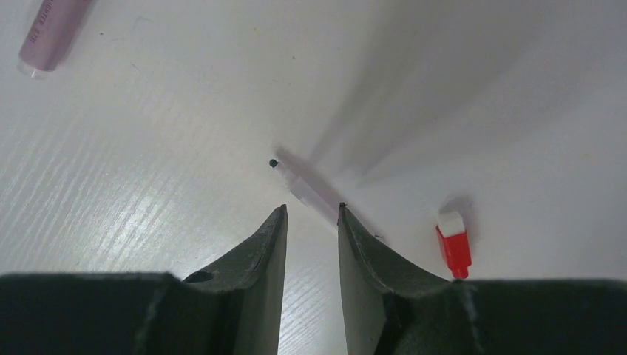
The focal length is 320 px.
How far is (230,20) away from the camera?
0.13 m

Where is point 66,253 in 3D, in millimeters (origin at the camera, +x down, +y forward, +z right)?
(43, 179, -142)

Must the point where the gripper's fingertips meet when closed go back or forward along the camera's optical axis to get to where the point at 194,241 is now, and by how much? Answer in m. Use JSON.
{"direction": "forward", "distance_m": 0.027}

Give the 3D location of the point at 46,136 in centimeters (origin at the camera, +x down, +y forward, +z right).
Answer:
(-1.9, 14.7, -12.6)

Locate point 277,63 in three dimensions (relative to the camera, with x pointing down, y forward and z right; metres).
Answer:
(-0.048, 0.134, -0.016)

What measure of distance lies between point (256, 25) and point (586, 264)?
22.5 centimetres

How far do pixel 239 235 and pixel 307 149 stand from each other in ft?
0.21

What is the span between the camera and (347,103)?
0.14 m

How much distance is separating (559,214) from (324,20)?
0.521 ft

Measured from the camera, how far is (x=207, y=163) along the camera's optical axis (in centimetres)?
15.5

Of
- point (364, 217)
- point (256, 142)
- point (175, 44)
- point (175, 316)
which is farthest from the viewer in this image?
point (364, 217)

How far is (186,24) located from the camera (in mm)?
126

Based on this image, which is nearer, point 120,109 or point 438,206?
point 120,109

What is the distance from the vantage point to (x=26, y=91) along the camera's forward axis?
5.41 inches

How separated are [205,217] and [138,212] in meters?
0.04

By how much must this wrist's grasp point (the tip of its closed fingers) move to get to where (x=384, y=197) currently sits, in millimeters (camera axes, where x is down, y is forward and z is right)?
(-6, 15, 37)

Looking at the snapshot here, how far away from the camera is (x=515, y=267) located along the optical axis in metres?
0.19

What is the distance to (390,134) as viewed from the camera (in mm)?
149

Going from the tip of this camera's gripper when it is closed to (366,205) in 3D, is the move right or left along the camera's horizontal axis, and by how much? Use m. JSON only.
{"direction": "right", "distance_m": 0.028}

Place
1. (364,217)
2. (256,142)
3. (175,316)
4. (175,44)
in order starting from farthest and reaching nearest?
1. (364,217)
2. (256,142)
3. (175,44)
4. (175,316)

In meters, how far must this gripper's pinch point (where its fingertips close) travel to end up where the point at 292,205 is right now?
0.02

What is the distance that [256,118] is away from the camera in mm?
145

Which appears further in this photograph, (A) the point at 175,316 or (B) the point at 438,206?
(B) the point at 438,206

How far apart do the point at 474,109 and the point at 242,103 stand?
0.10m

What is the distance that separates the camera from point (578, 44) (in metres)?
0.13

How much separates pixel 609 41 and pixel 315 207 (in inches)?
5.76
